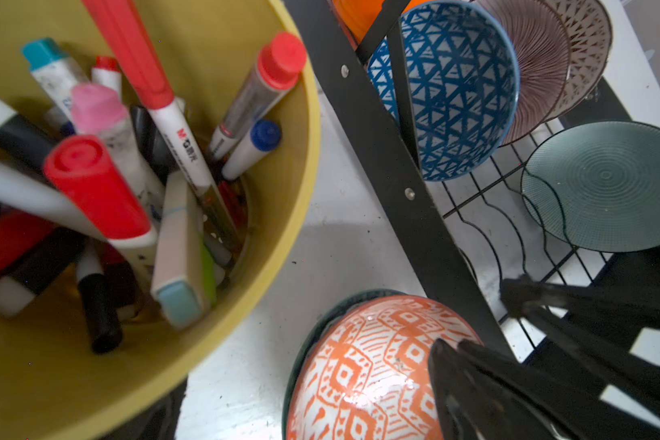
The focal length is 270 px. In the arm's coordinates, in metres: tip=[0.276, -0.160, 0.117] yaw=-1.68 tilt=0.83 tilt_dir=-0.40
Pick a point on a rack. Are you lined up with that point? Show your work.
Rack: pixel (377, 132)
Going straight down, the gripper lands at: (258, 322)
Error right in the picture ~ 0.069 m
Error up in the picture ~ 0.118 m
Picture right, in the arm's axes = (cos(yaw), sin(yaw)) = (cos(-1.68), sin(-1.68)) = (-0.109, -0.994)
Picture up, in the arm's axes = (-sin(yaw), cos(yaw)) = (0.994, -0.109)
Move = error right * picture right + error up * picture up = 0.069 * (-0.109, -0.994) + 0.118 * (0.994, -0.109) = (0.110, -0.081) m
New position = tip + move = (0.276, -0.160) + (0.110, -0.081) = (0.386, -0.241) m
Length of the move = sqrt(0.110**2 + (-0.081)**2) = 0.137 m
Lined up (within 0.02 m)? 0.137 >= 0.02, so no
